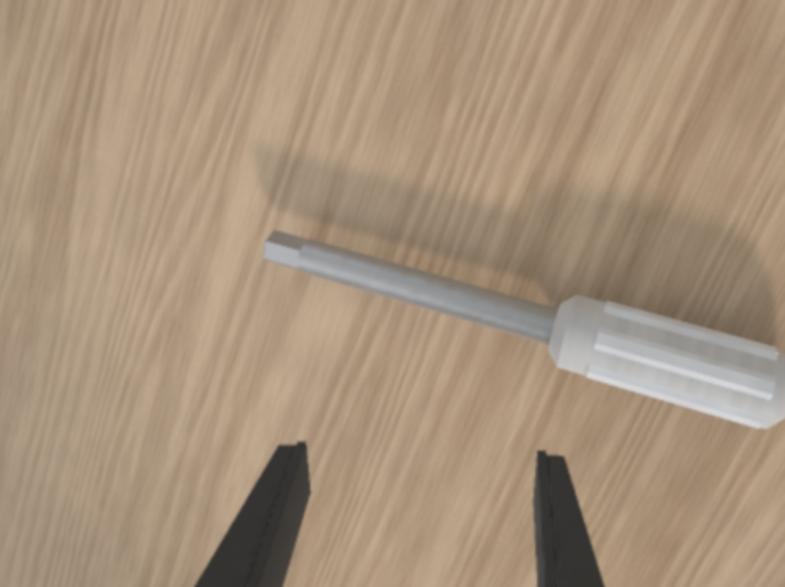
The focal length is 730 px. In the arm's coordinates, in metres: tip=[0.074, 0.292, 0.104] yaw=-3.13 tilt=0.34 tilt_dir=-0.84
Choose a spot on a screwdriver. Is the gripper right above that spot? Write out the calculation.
Screwdriver: pixel (581, 334)
Going straight down, the gripper lands at: (491, 357)
Offset right in the picture ≈ 0.023 m
Offset up in the picture ≈ 0.015 m
Picture right, in the arm's axes = (cos(yaw), sin(yaw)) = (cos(-3.13), sin(-3.13)) = (-1.000, -0.012)
Picture up, in the arm's axes = (-sin(yaw), cos(yaw)) = (0.012, -1.000)
Move = offset right × picture right + offset up × picture up = 0.023 × (-1.000, -0.012) + 0.015 × (0.012, -1.000) = (-0.023, -0.015) m
Target = tip + move = (0.074, 0.292) + (-0.023, -0.015) = (0.051, 0.277) m
Length of the move = √((-0.023)² + (-0.015)²) = 0.027 m
Lined up (within 0.02 m)? 0.027 ≥ 0.02, so no
